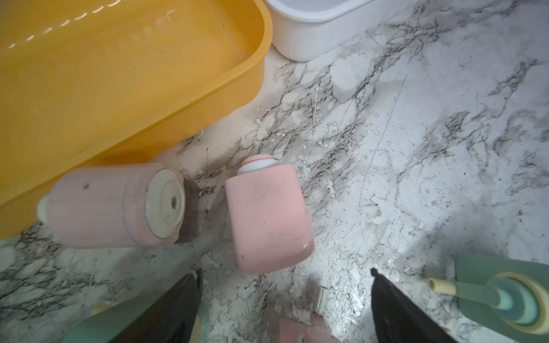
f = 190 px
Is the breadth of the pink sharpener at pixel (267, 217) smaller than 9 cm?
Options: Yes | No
Yes

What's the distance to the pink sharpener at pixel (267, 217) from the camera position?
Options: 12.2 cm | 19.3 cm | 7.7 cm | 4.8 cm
12.2 cm

